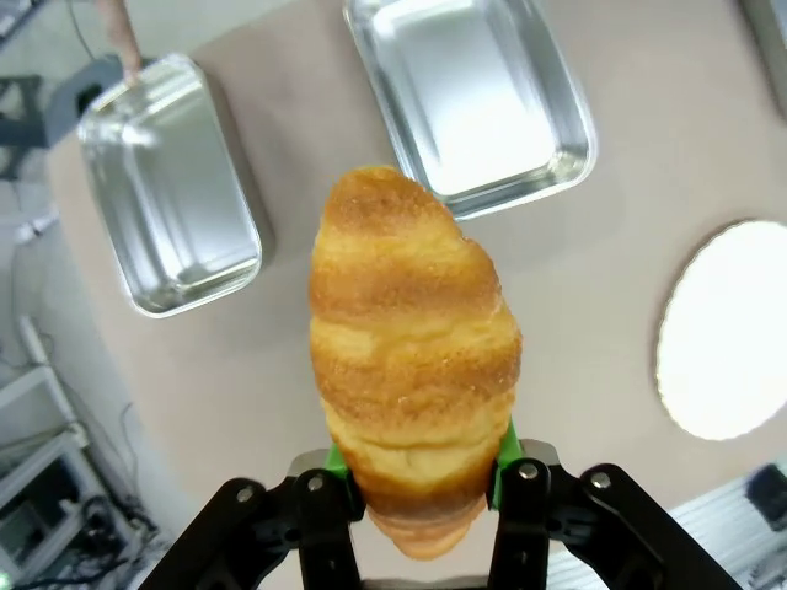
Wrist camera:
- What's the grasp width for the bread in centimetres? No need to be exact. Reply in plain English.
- About 5 cm, judging by the image.
